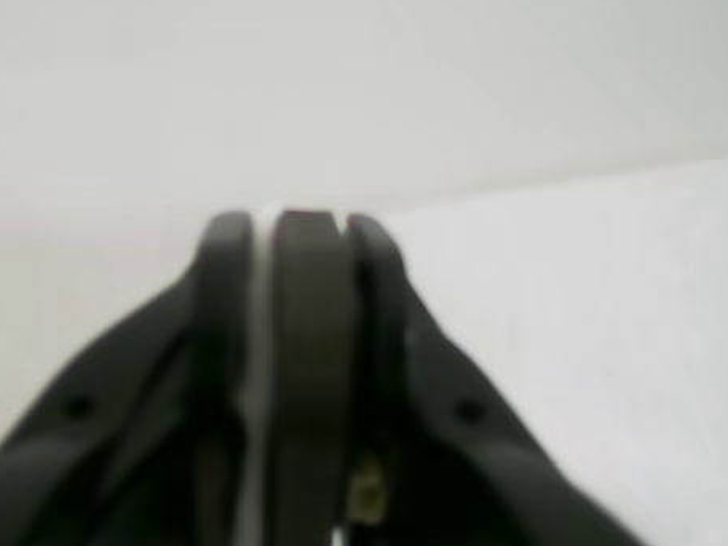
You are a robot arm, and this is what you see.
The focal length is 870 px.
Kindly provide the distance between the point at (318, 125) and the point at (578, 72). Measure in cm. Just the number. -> 4.7
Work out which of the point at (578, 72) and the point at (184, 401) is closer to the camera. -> point at (184, 401)
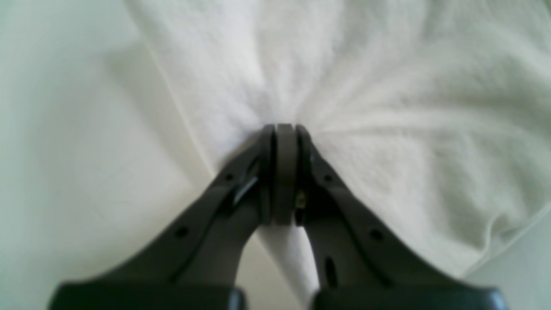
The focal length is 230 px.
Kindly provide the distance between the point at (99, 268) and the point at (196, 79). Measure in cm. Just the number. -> 11.5
